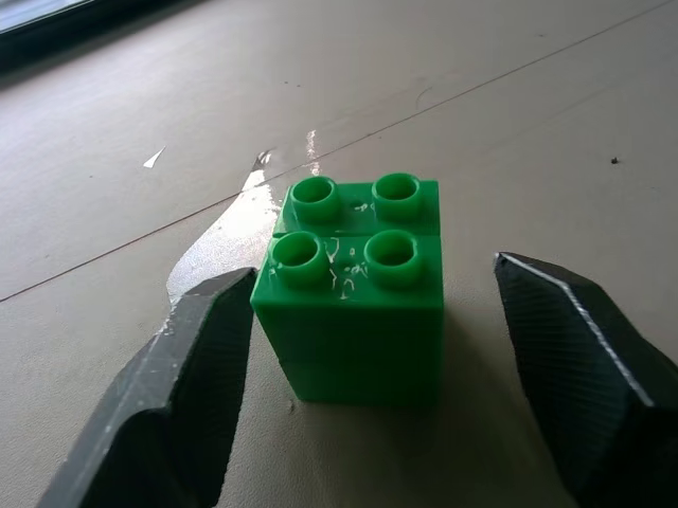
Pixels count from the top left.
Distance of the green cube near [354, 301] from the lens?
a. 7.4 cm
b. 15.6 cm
a

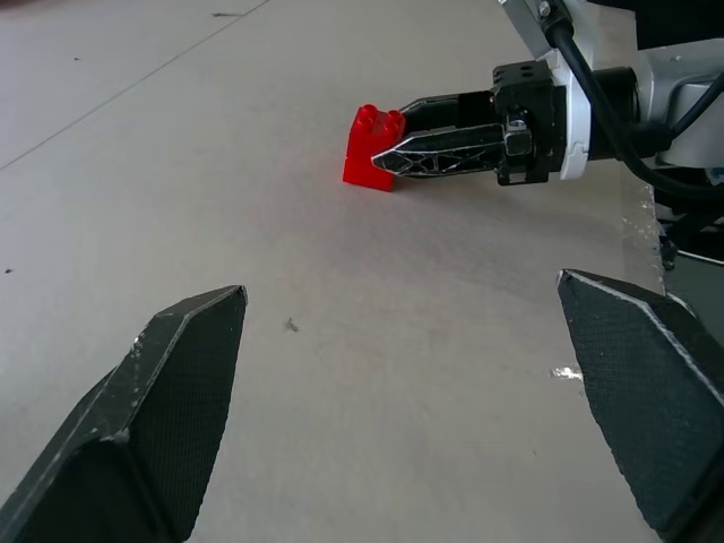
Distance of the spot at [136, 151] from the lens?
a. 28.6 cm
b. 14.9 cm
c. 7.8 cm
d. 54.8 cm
a

